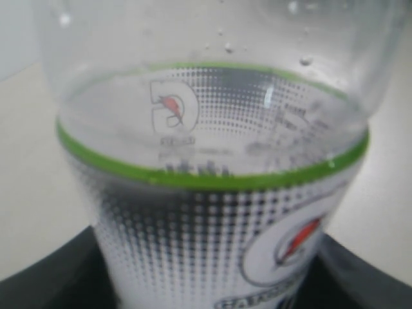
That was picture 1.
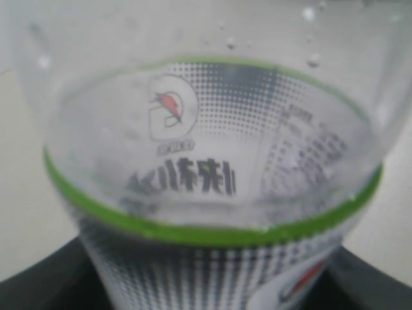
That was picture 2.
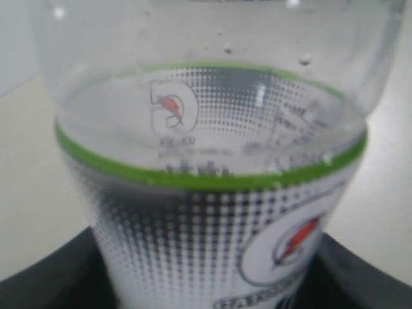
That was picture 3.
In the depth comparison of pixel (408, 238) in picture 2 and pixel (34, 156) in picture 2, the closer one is pixel (408, 238) in picture 2.
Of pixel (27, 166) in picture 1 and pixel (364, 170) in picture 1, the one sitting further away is pixel (27, 166) in picture 1.
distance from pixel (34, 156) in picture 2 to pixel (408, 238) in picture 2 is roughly 29.1 cm
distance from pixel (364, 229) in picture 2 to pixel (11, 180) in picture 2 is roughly 26.4 cm
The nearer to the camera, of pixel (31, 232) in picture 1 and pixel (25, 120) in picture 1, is pixel (31, 232) in picture 1.
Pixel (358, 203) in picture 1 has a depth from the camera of 21.6 cm.
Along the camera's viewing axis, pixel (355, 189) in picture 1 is 22.6 cm out.
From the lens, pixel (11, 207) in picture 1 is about 24.4 cm away.
